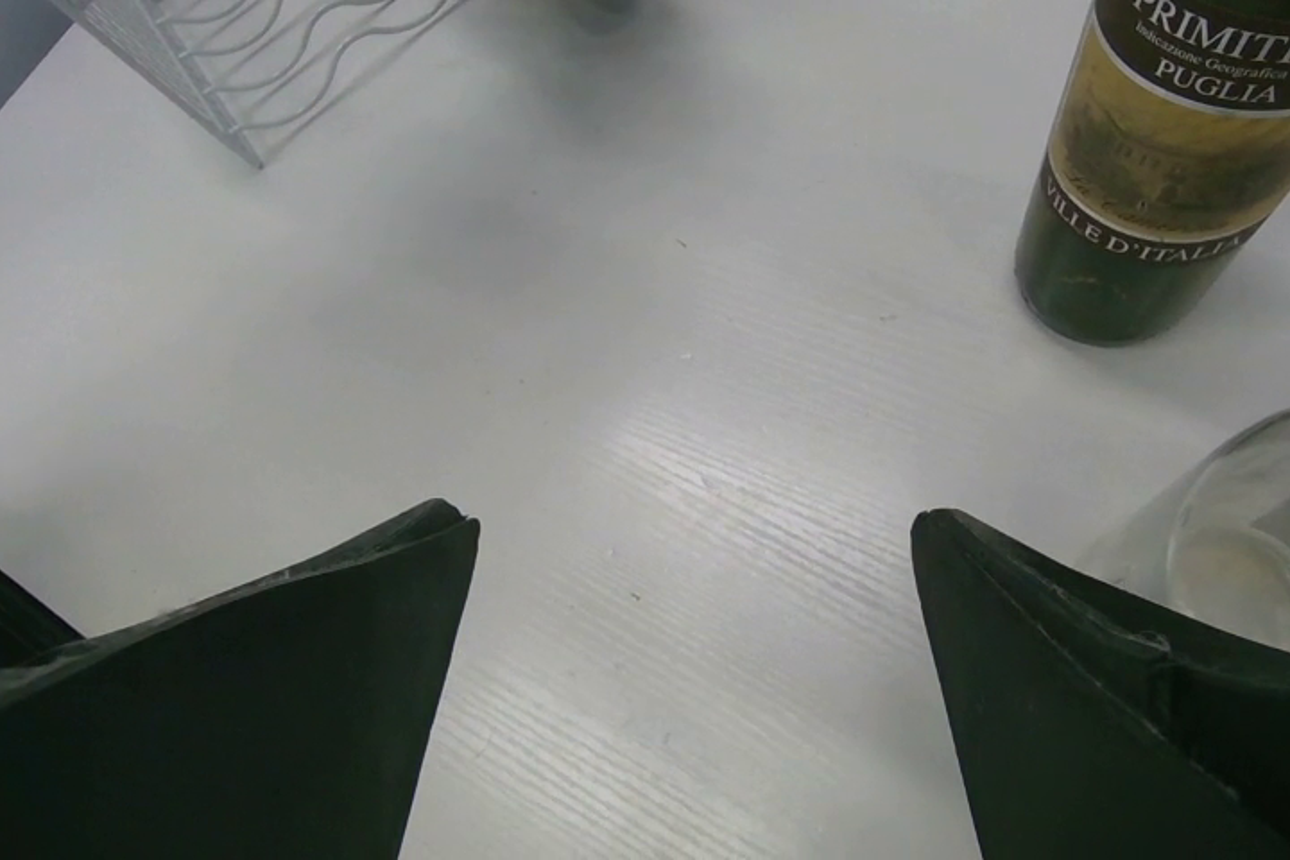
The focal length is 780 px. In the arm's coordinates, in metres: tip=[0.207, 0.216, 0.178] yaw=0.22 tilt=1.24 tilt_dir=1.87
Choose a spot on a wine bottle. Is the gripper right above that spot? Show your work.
Wine bottle: pixel (1219, 85)
Spot straight below the gripper: (790, 621)
Error right in the picture ≈ 0.123 m
Error up in the picture ≈ 0.106 m
Picture right, in the arm's axes = (cos(yaw), sin(yaw)) = (cos(0.22), sin(0.22)) = (0.976, 0.218)
Picture up, in the arm's axes = (-sin(yaw), cos(yaw)) = (-0.218, 0.976)
Move = error right * picture right + error up * picture up = 0.123 * (0.976, 0.218) + 0.106 * (-0.218, 0.976) = (0.097, 0.130) m
Goal = tip + move = (0.207, 0.216) + (0.097, 0.130) = (0.304, 0.346) m
Length of the move = sqrt(0.097^2 + 0.130^2) = 0.162 m
Lined up (within 0.02 m)? 0.162 >= 0.02, so no
